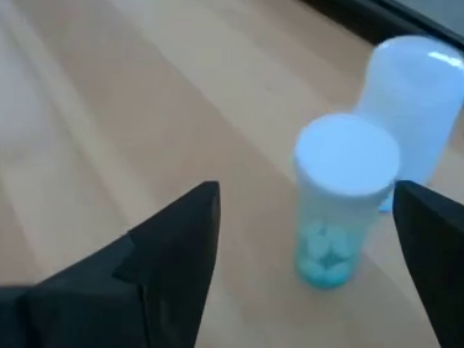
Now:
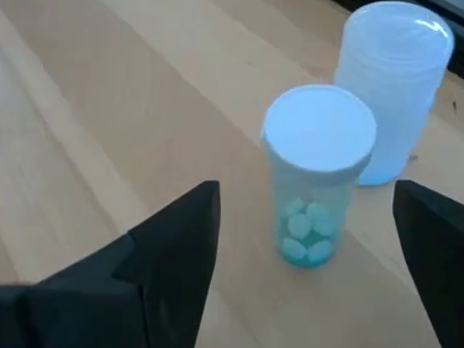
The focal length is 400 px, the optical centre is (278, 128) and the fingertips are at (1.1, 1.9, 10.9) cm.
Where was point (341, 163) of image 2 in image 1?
[367, 188]
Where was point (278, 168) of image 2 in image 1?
[304, 191]
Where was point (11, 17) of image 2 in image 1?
[44, 36]
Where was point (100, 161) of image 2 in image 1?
[126, 176]
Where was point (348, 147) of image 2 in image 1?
[375, 173]
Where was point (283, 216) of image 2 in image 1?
[303, 237]
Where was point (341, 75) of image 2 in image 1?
[363, 105]
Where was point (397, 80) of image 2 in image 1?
[419, 112]
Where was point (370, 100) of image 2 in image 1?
[392, 129]
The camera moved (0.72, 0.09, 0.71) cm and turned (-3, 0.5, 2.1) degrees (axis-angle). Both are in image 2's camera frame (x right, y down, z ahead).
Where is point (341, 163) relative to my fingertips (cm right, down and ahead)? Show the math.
In image 1: (367, 188)
Lens distortion: small
Corrected for the turn = (367, 188) rotated by (3, -0.5, -2.1) degrees = (365, 163)
Shift in x = 365 - 341 = 24 px
Pixels from centre = 365 - 278 = 87 px
Depth = (focal length · move right - pixels from centre · move ahead) / shift = (400 · 0.72 - 87 · 0.71) / 24 = (288 - 61.77) / 24 = 226.23 / 24 = 9.4 cm
Right of the camera = (x - centre x) · depth / focal length = (341 - 278) · 9.4 / 400 = 1.5 cm
Down from the camera = (y - centre y) · depth / focal length = (163 - 128) · 9.4 / 400 = 0.8 cm
Offset = (right, down, depth) - fingertips = (1.5, 0.8, 9.4) - (1.1, 1.9, 10.9) = (0.4, -1.1, -1.5) cm
Would the fingertips close on that exact spot? maybe
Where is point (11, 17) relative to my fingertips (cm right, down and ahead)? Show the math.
In image 1: (44, 36)
Lens distortion: small, but the shift is too small to rely on once the turn is undone
Estimated depth ≈ 22.4 cm
Right of the camera ≈ -15.1 cm
Down from the camera ≈ -6.3 cm
Offset = (right, down, depth) - fingertips = (-15.1, -6.3, 22.4) - (1.1, 1.9, 10.9) = (-16.2, -8.2, 11.5) cm
Would the fingertips close on that exact spot? no
